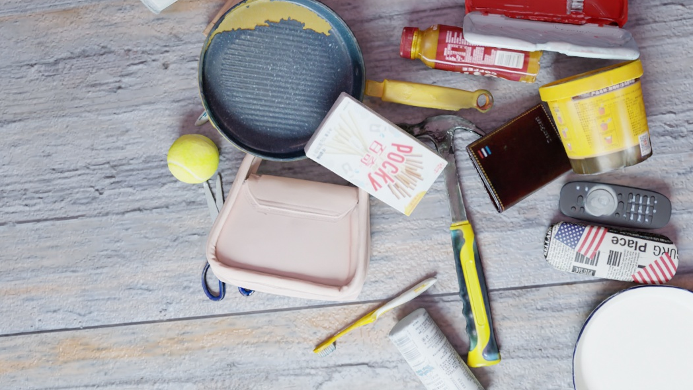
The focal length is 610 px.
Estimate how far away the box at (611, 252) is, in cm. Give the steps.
Edge pixels: (543, 244), (678, 262)
Real size ≈ 17.0 cm
Apparent size = sqrt((678 - 543)^2 + (262 - 244)^2) = 136 px
Distance = focal length * real size / apparent size = 610 * 17.0 / 136 = 76.2 cm
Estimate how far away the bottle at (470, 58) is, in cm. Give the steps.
Edge pixels: (400, 40), (540, 60)
Real size ≈ 17.8 cm
Apparent size = sqrt((540 - 400)^2 + (60 - 40)^2) = 141 px
Distance = focal length * real size / apparent size = 610 * 17.8 / 141 = 77.0 cm
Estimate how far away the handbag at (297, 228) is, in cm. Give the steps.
Edge pixels: (216, 216), (369, 263)
Real size ≈ 20.1 cm
Apparent size = sqrt((369 - 216)^2 + (263 - 216)^2) = 160 px
Distance = focal length * real size / apparent size = 610 * 20.1 / 160 = 76.6 cm
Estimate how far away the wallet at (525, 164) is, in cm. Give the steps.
Edge pixels: (482, 180), (559, 135)
Real size ≈ 11.1 cm
Apparent size = sqrt((559 - 482)^2 + (180 - 135)^2) = 89 px
Distance = focal length * real size / apparent size = 610 * 11.1 / 89 = 76.1 cm
